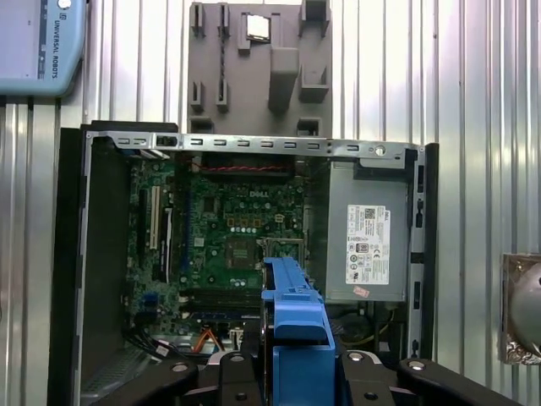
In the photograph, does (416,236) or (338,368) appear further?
(416,236)

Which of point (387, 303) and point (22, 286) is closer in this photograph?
point (387, 303)

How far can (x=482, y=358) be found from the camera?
490mm

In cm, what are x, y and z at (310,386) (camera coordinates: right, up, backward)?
(1.5, -6.3, -11.6)

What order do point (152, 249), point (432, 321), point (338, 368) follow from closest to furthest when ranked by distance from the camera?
point (338, 368) → point (432, 321) → point (152, 249)

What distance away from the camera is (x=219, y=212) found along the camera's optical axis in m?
0.47

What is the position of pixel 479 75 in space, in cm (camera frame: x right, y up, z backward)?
(31.9, 19.8, -50.1)

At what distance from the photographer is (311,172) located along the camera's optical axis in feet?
1.45

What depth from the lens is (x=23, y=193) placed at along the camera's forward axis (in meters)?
0.48

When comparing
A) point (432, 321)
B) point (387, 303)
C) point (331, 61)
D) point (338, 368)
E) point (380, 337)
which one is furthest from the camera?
point (331, 61)

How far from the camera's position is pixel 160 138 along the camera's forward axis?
0.31 meters

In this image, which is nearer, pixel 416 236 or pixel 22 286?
pixel 416 236

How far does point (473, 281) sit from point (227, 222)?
0.37 meters

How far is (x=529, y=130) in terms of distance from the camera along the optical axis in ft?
1.64

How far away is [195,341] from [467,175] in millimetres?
459

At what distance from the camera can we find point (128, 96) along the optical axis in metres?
0.49

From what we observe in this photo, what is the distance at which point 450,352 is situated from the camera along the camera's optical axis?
49.0 centimetres

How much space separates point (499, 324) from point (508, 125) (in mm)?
297

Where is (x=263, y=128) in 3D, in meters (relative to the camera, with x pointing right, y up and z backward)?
(-0.007, 0.112, -0.484)

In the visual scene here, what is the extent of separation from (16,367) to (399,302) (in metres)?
0.53

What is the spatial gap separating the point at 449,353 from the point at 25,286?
0.63 metres

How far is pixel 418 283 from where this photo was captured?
320 millimetres

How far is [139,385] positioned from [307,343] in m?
0.06
